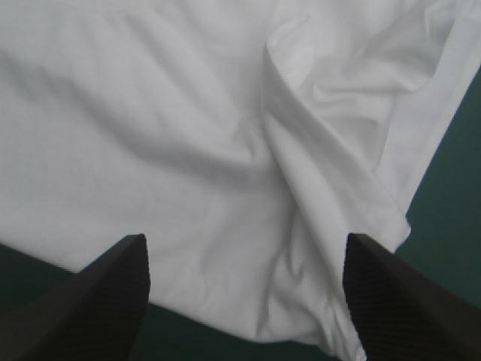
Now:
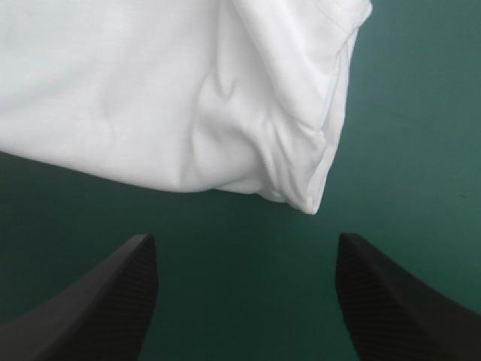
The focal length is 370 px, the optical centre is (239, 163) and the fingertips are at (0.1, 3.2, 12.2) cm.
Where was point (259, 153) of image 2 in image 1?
[320, 327]
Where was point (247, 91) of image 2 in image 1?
[312, 277]
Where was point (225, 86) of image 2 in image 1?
[295, 269]
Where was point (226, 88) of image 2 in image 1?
[296, 270]
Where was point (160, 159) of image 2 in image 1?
[241, 315]
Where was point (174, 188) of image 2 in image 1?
[251, 339]
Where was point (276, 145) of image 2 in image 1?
[333, 323]
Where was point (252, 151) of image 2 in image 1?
[314, 323]
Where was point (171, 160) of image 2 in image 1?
[250, 317]
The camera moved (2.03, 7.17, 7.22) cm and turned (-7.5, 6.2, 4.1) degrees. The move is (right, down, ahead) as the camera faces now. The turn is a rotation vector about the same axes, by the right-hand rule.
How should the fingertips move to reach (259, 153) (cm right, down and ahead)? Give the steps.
In image 1: (320, 327)
Lens distortion: small
Corrected for the turn = (320, 327) rotated by (7.5, -6.2, -4.1) degrees = (285, 265)
Parallax in y = 265 - 153 = 112 px
Pixels from centre = 265 - 163 = 102 px
Depth = (focal length * move down - pixels from centre * move ahead) / parallax = (370 * 7.17 - 102 * 7.22) / 112 = (2652.9 - 736.44) / 112 = 1916.46 / 112 = 17.1 cm
Right of the camera = (x - centre x) * depth / focal length = (259 - 239) * 17.1 / 370 = 0.9 cm
Down from the camera = (y - centre y) * depth / focal length = (153 - 163) * 17.1 / 370 = -0.5 cm
Offset = (right, down, depth) - fingertips = (0.9, -0.5, 17.1) - (0.1, 3.2, 12.2) = (0.8, -3.7, 4.9) cm
Is that point where the fingertips would close? no
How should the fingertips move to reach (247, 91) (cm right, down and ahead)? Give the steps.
In image 1: (312, 277)
Lens distortion: small
Corrected for the turn = (312, 277) rotated by (7.5, -6.2, -4.1) degrees = (275, 221)
Parallax in y = 221 - 91 = 130 px
Pixels from centre = 221 - 163 = 58 px
Depth = (focal length * move down - pixels from centre * move ahead) / parallax = (370 * 7.17 - 58 * 7.22) / 130 = (2652.9 - 418.76) / 130 = 2234.14 / 130 = 17.2 cm
Right of the camera = (x - centre x) * depth / focal length = (247 - 239) * 17.2 / 370 = 0.4 cm
Down from the camera = (y - centre y) * depth / focal length = (91 - 163) * 17.2 / 370 = -3.3 cm
Offset = (right, down, depth) - fingertips = (0.4, -3.3, 17.2) - (0.1, 3.2, 12.2) = (0.3, -6.5, 5.0) cm
Is that point where the fingertips would close? no
